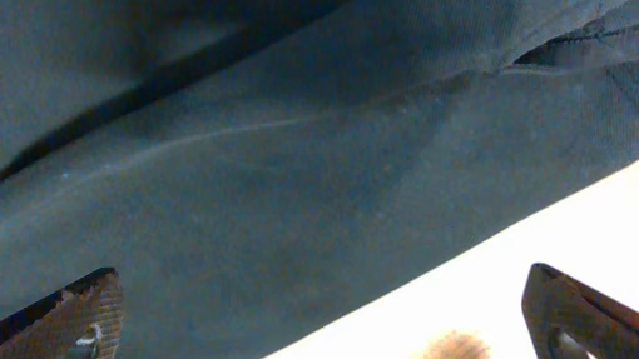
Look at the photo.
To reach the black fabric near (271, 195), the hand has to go left.
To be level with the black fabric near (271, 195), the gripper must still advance 7.3 cm.
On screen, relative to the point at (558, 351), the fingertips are higher.
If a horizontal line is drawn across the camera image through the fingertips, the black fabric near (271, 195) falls above it.
